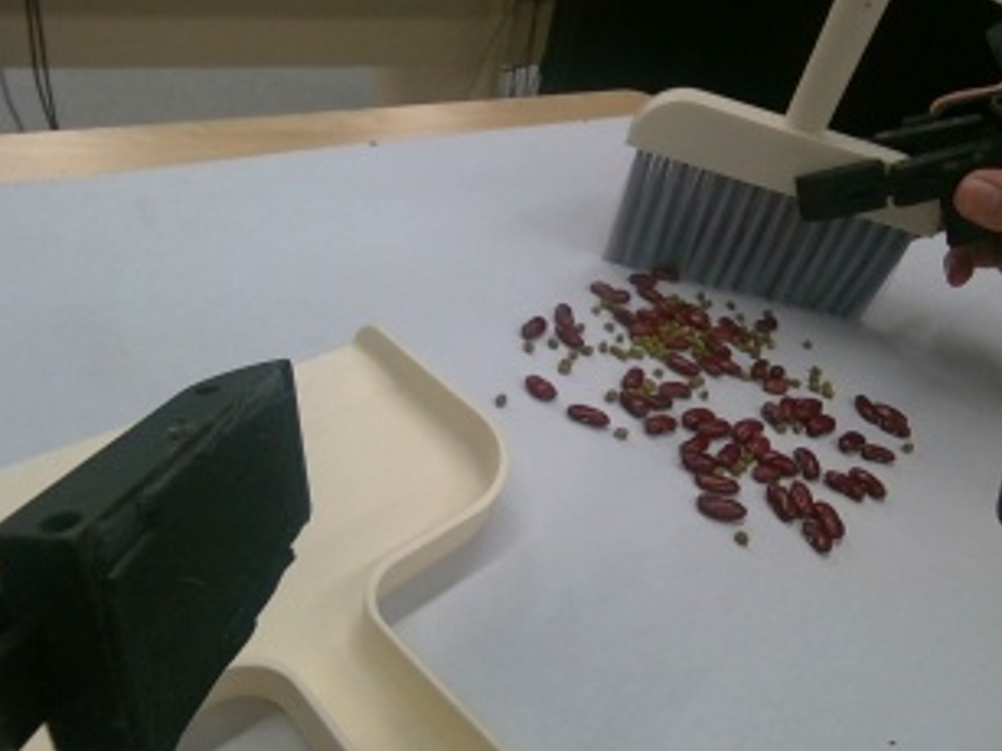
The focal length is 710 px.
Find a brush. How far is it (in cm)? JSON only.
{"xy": [709, 223], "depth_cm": 37.2}
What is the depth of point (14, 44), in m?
1.182
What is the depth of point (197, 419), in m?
0.072
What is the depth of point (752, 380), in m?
0.333
